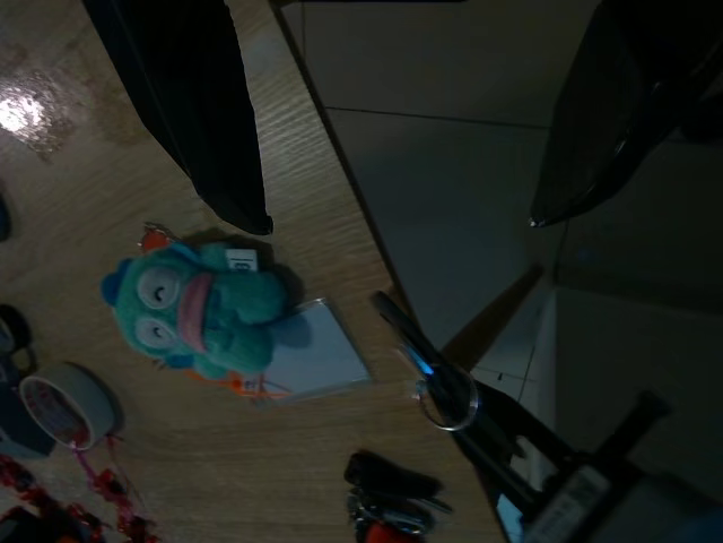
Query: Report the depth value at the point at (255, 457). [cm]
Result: 36.2 cm.
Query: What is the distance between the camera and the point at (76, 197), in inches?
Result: About 11.8 in from the camera.
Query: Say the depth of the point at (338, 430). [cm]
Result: Somewhere near 31.4 cm.
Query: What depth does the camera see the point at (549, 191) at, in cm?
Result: It's 10.2 cm away.
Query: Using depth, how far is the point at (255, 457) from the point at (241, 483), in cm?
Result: Looks like 4.4 cm.
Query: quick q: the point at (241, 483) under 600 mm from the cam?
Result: yes
